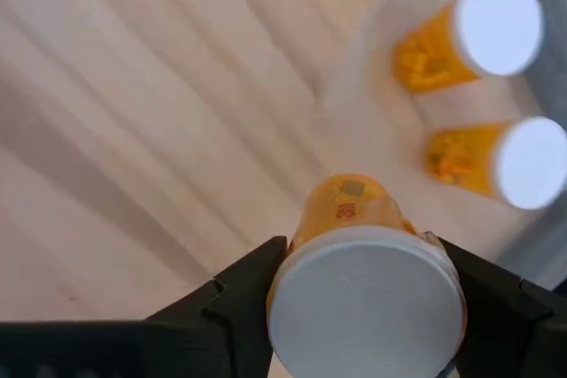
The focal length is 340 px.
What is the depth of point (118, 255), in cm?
18.0
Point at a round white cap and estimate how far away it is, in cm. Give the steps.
Pixel: (533, 151)
Endpoints: (509, 203), (557, 123)
Span in the image = √((557 - 509)² + (203 - 123)²) = 93 px
True span ≈ 4.6 cm
Distance = focal length · true span / span in the image = 340 · 4.6 / 93 = 16.8 cm
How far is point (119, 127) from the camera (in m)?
0.173
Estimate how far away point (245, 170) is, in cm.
19.4
